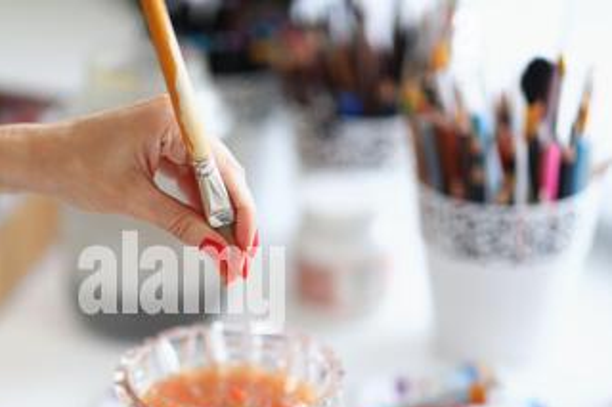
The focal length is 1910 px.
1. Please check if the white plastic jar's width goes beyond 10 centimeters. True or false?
false
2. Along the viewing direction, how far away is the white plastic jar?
118.3 centimeters, roughly.
